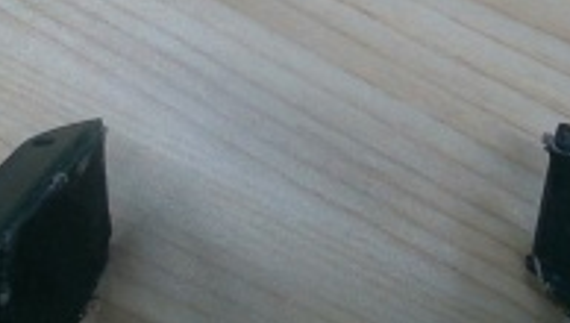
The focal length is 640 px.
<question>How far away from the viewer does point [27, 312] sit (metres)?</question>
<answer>0.066 m</answer>
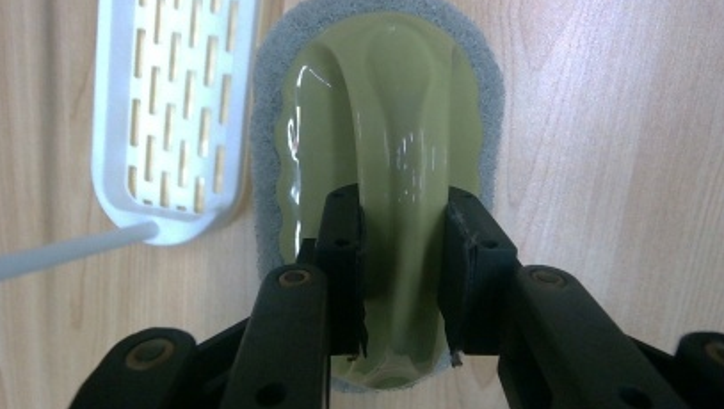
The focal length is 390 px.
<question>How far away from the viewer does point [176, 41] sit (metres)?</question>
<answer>0.177 m</answer>
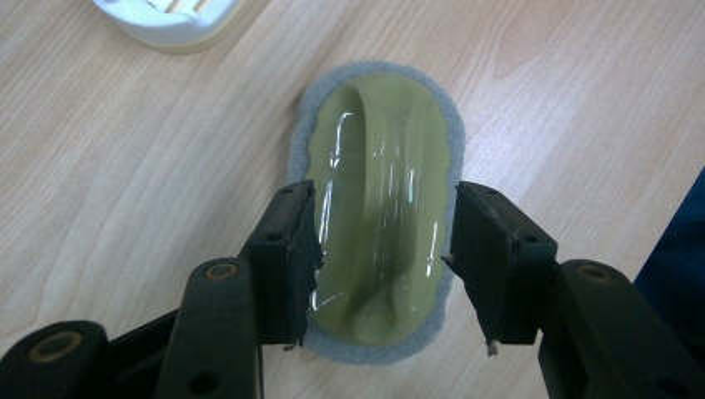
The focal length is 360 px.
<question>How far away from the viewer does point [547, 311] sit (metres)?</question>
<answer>0.073 m</answer>
